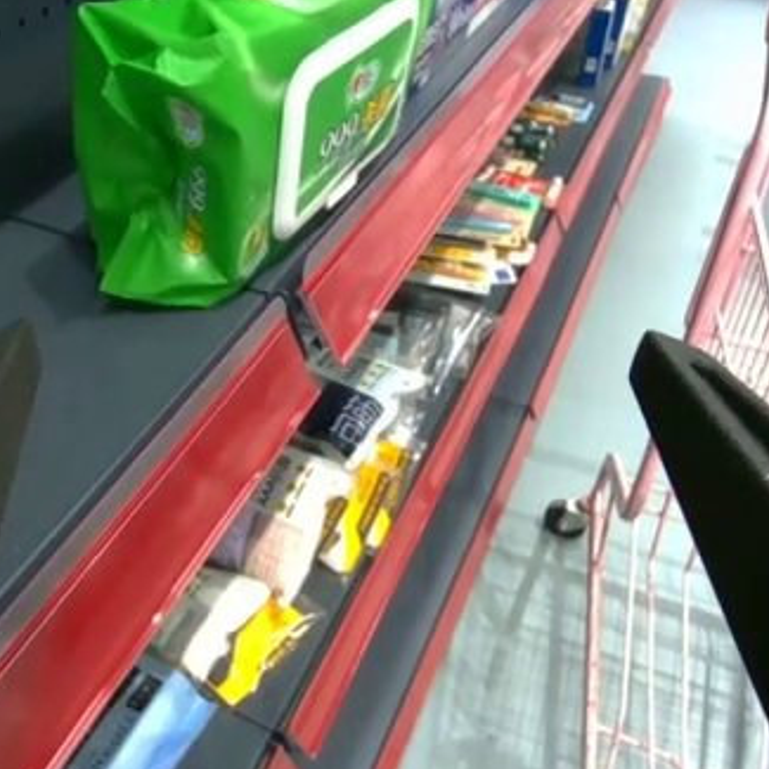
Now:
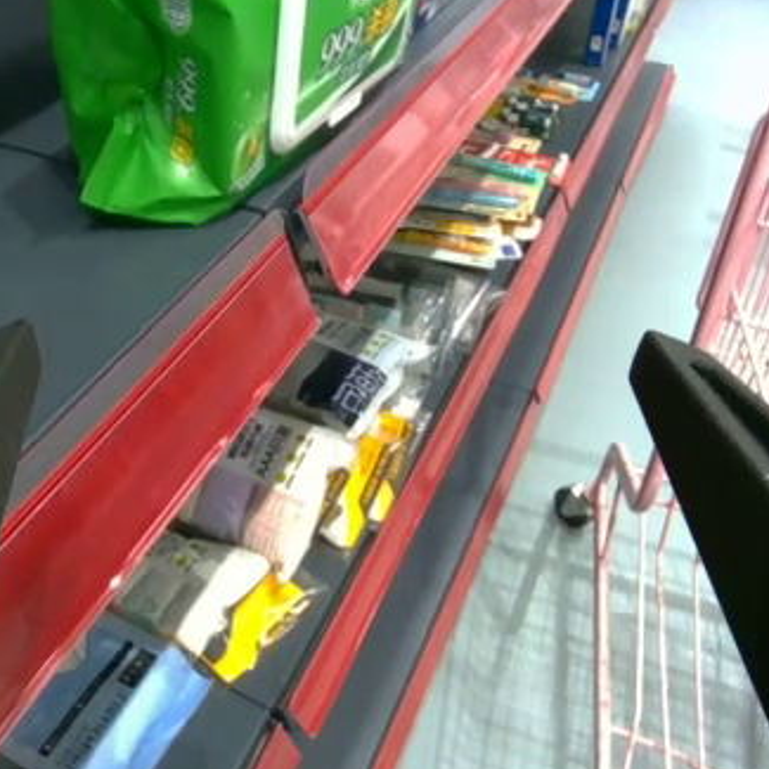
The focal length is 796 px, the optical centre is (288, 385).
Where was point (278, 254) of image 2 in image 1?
[280, 336]
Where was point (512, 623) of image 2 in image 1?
[509, 625]
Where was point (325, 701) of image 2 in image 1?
[325, 718]
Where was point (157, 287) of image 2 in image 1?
[170, 372]
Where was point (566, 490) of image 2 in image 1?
[559, 505]
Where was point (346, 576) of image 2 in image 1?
[344, 600]
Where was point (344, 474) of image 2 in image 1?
[342, 502]
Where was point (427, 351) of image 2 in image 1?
[422, 381]
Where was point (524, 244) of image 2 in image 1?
[518, 269]
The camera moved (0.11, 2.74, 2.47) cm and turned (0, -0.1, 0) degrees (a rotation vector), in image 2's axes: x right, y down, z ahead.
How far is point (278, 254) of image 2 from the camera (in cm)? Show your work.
Match in image 1: (280, 336)
Lens distortion: small
Without the rotation = (280, 336) rotated by (0, 0.1, 0) degrees = (281, 336)
Disparity in y = 336 − 254 = 82 px
Pixels from centre = 336 − 385 = -49 px
Depth = (focal length × move down − pixels from centre × move ahead) / disparity = (796 × 2.74 − (-49) × 2.47) / 82 = (2181.04 − (-121.03)) / 82 = 2302.07 / 82 = 28.1 cm
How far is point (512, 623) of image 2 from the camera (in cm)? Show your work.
Match in image 1: (509, 625)
Lens distortion: small
Without the rotation = (509, 625) rotated by (0, 0.1, 0) degrees = (510, 625)
Disparity in x = 510 − 512 = -2 px, too small to triangulate
Depth ≈ 116.9 cm
